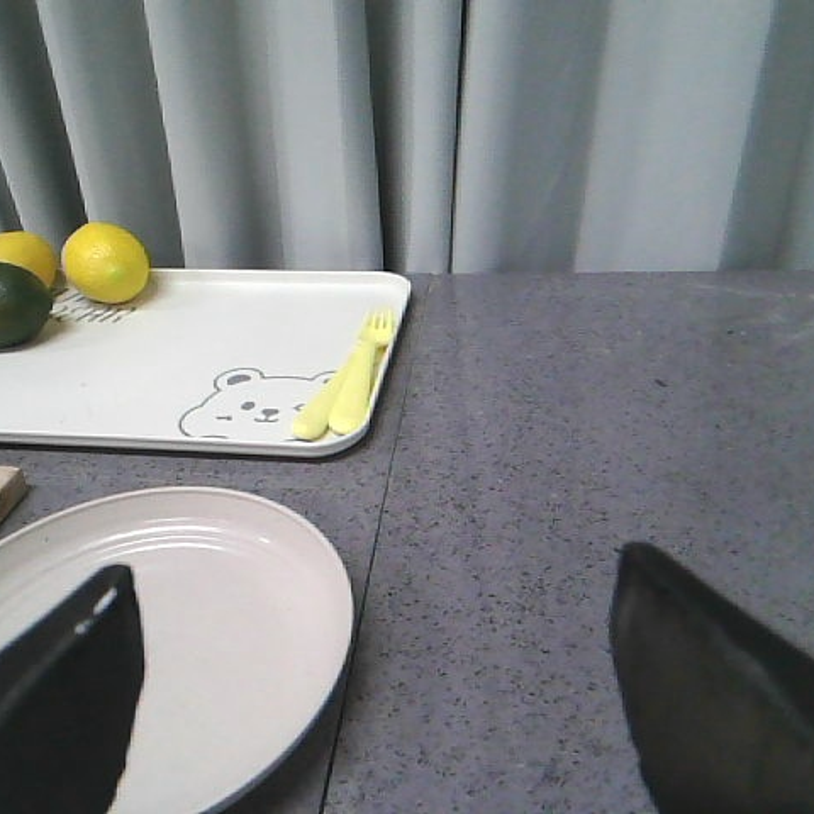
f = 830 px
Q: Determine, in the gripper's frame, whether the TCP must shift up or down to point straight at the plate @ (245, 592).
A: down
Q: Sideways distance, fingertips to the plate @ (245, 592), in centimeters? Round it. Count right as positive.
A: -7
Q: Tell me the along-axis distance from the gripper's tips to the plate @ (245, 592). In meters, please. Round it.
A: 0.25
